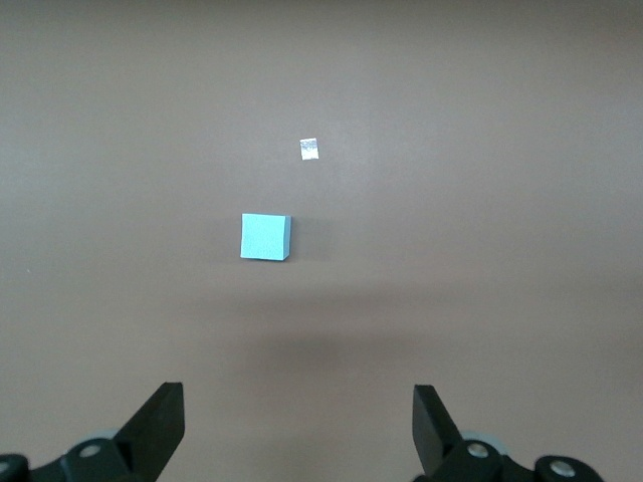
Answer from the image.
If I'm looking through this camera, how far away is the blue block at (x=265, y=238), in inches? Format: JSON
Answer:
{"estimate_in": 20.9}
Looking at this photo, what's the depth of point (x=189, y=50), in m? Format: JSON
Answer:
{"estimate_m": 0.566}
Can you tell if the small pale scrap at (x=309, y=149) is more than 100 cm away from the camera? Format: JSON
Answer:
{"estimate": false}
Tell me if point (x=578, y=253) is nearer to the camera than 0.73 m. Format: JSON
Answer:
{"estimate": true}
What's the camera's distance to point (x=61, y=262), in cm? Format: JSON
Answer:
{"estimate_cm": 60.3}
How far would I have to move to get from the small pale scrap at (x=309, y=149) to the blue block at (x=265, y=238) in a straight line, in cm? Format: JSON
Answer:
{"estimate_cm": 15.2}
